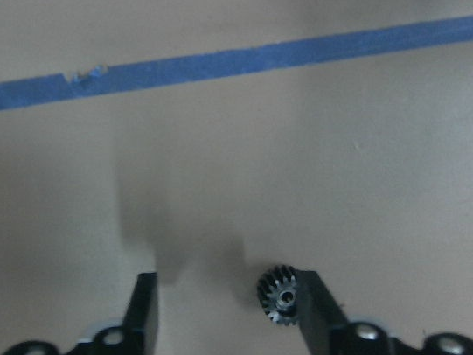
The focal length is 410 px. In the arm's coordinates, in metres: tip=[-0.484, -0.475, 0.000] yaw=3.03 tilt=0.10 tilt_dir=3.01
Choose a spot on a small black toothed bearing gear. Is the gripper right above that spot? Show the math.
Small black toothed bearing gear: at (277, 286)
Going straight down, the gripper lands at: (222, 281)
Offset right in the image ≈ 0.021 m
Offset up in the image ≈ 0.000 m
Image right, in the arm's axes = (cos(yaw), sin(yaw)) = (cos(3.03), sin(3.03)) = (-0.994, 0.111)
Image up, in the arm's axes = (-sin(yaw), cos(yaw)) = (-0.111, -0.994)
Move = offset right * image right + offset up * image up = 0.021 * (-0.994, 0.111) + 0.000 * (-0.111, -0.994) = (-0.021, 0.002) m
New position = tip + move = (-0.484, -0.475) + (-0.021, 0.002) = (-0.505, -0.473) m
Distance to move = sqrt((-0.021)^2 + 0.002^2) = 0.021 m
Lined up (within 0.02 m)? 0.021 >= 0.02, so no
